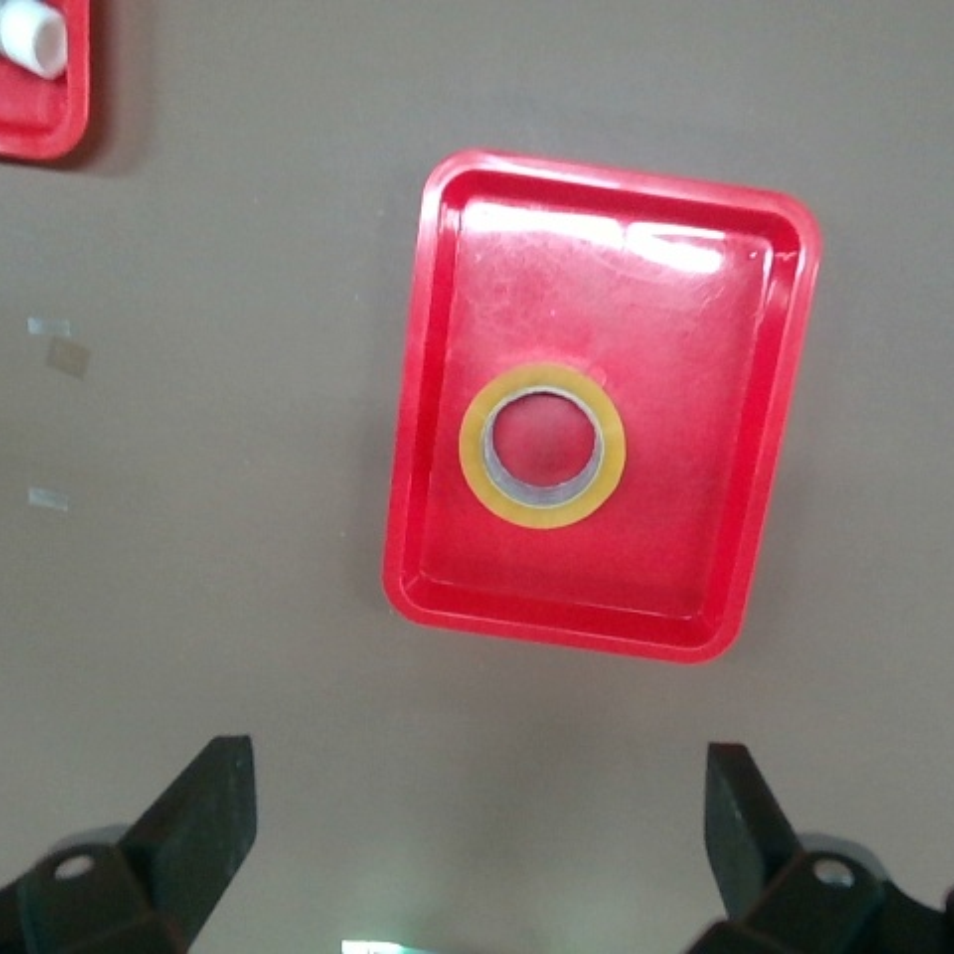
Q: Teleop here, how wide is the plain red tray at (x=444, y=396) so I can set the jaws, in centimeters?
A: 26.4 cm
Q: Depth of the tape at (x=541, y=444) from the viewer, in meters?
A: 0.566 m
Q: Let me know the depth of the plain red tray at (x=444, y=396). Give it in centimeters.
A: 56.0 cm
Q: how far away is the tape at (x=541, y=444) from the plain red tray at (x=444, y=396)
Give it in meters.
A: 0.079 m
